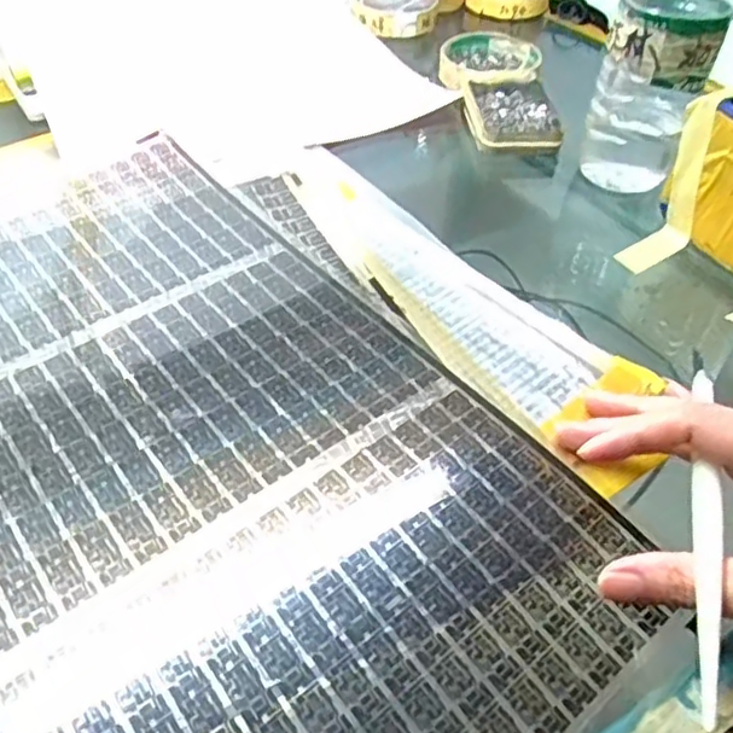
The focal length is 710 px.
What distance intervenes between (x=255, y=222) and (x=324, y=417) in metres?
0.165

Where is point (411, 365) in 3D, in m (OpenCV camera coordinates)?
(0.022, -0.001, 0.355)

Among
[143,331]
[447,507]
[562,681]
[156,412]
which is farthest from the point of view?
[143,331]

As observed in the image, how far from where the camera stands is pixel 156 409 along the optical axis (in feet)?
1.078

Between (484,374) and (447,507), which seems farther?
(484,374)

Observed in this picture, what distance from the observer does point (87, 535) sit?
0.281m

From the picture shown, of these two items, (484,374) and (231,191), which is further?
(231,191)

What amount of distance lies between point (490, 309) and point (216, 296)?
0.494 ft

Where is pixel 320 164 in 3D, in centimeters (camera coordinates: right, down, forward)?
(-3.2, -14.0, 49.1)

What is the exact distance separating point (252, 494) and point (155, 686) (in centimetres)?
8.2

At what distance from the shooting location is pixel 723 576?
0.253 meters

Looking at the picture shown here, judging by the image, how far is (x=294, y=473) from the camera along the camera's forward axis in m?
0.304

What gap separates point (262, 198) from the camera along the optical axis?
1.498ft

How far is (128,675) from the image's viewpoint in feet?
0.799

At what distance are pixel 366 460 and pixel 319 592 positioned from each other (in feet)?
0.210

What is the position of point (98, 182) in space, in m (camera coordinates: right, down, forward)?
(-0.174, -0.119, 0.458)

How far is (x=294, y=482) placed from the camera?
0.301m

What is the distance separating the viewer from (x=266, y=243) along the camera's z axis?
0.425m

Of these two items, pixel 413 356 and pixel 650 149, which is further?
pixel 650 149

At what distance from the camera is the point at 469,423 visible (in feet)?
1.082

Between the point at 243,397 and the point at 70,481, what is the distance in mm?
84

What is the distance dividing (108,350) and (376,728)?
220 mm

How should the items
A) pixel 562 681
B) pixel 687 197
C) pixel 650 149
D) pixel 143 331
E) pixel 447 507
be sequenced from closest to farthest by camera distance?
pixel 562 681 → pixel 447 507 → pixel 143 331 → pixel 687 197 → pixel 650 149
